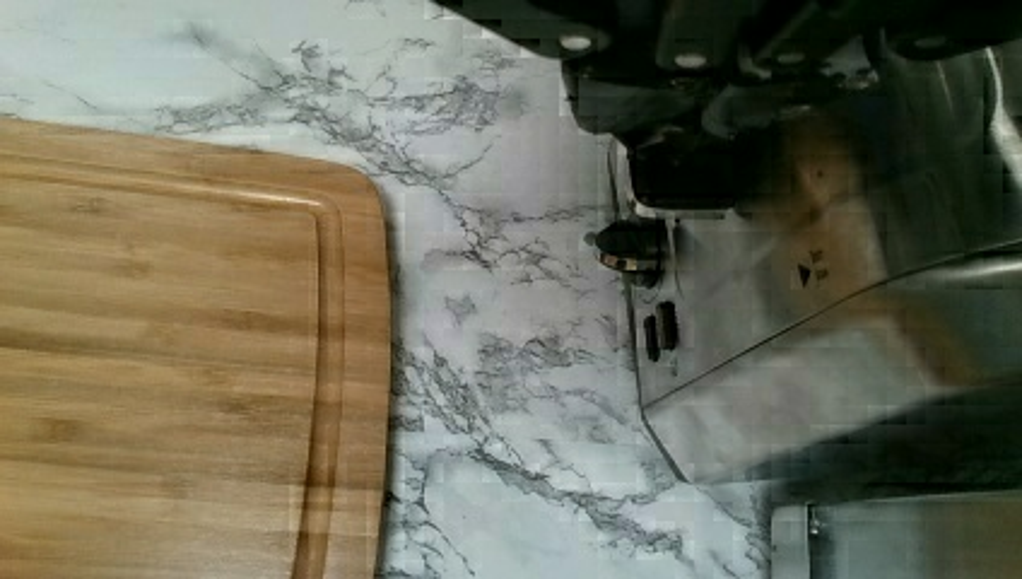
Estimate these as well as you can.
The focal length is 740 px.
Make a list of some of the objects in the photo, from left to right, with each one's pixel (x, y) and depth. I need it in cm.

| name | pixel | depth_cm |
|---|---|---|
| wooden cutting board | [194, 338] | 26.4 |
| silver toaster | [859, 310] | 15.6 |
| metallic appliance | [941, 536] | 19.0 |

